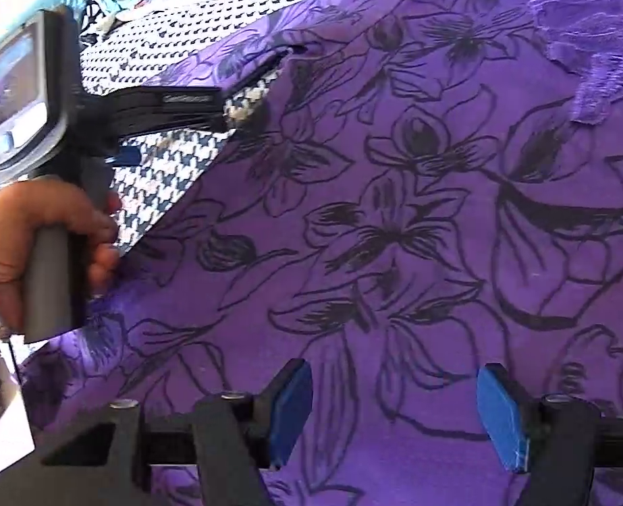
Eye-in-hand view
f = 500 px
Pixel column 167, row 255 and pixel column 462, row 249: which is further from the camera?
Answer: pixel column 167, row 255
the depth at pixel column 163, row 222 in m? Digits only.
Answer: 0.329
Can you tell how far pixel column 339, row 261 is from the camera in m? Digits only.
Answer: 0.238
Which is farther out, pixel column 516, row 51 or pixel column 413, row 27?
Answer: pixel column 413, row 27
